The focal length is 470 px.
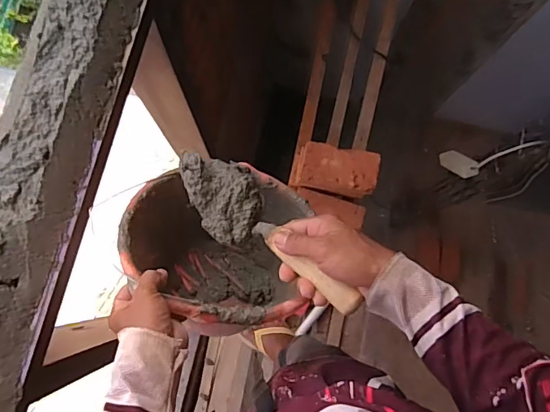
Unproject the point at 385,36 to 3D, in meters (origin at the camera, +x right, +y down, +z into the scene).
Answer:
(0.351, -0.537, 1.501)

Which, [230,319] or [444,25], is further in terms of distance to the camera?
[444,25]

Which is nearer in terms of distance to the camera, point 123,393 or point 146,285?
point 123,393

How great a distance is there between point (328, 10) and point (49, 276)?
1.199m

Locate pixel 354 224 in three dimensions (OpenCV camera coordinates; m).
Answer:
(0.223, 0.051, 1.320)

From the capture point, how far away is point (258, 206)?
0.559m

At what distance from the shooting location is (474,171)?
5.089ft

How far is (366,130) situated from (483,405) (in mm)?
1153

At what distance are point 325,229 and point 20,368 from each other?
1.288ft

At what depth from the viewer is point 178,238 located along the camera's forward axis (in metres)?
0.739

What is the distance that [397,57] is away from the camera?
2.337m

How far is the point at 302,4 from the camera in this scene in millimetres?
2151

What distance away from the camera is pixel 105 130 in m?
0.611

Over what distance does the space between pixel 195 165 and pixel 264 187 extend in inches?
5.20

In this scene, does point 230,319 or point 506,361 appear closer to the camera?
point 506,361

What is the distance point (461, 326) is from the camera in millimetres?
413

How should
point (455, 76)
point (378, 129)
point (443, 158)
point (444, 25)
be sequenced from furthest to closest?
point (378, 129) → point (455, 76) → point (444, 25) → point (443, 158)

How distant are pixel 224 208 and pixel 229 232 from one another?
0.091ft

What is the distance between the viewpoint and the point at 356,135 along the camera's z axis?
4.888ft

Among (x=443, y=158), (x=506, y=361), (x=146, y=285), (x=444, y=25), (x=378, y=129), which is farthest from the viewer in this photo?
(x=378, y=129)

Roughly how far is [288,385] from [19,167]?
401mm

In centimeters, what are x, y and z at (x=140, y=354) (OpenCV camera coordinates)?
(-12.9, 14.3, 45.6)

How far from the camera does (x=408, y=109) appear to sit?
8.454ft
